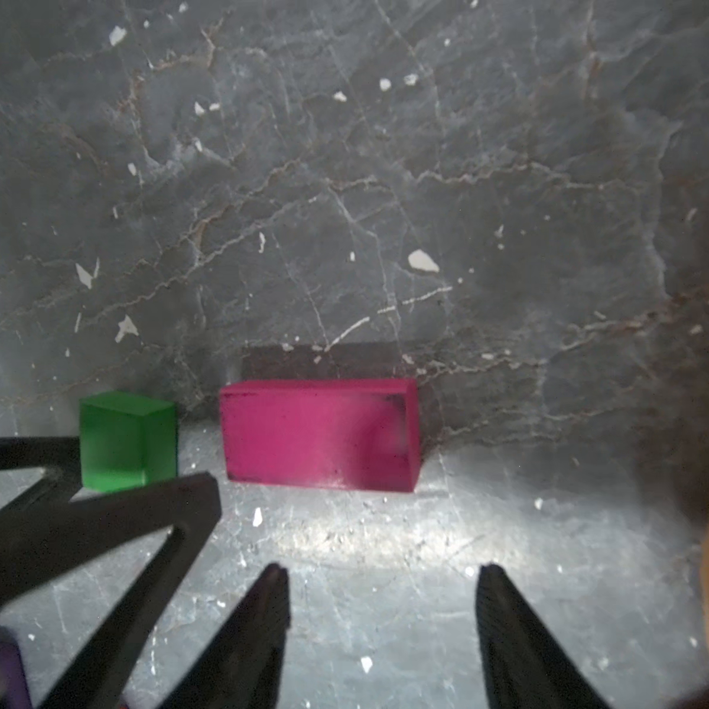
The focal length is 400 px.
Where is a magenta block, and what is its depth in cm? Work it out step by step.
Location: (319, 436)
Edge pixels: (320, 380), (320, 486)
Size in the image = 486 - 380 = 106 px
True size: about 2.9 cm
Depth = focal length * true size / size in the image = 400 * 2.9 / 106 = 10.9 cm
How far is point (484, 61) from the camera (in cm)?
10.5
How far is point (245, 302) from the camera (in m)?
0.133
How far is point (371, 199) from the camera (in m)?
0.118
